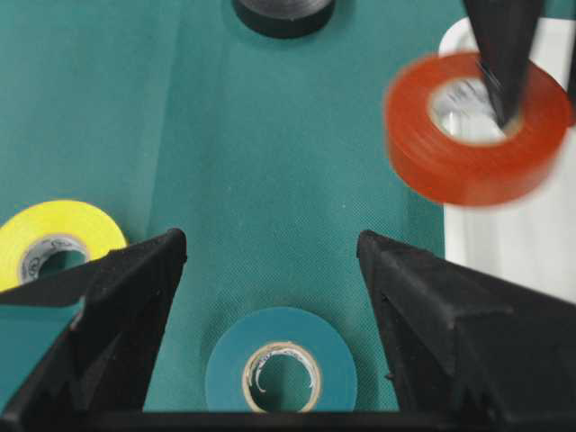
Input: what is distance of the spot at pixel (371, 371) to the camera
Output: Depth: 29 centimeters.
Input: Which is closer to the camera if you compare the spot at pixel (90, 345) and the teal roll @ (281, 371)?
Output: Should be the spot at pixel (90, 345).
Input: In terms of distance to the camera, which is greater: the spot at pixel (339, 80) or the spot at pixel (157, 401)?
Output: The spot at pixel (339, 80) is more distant.
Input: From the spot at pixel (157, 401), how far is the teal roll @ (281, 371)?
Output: ~6 centimeters
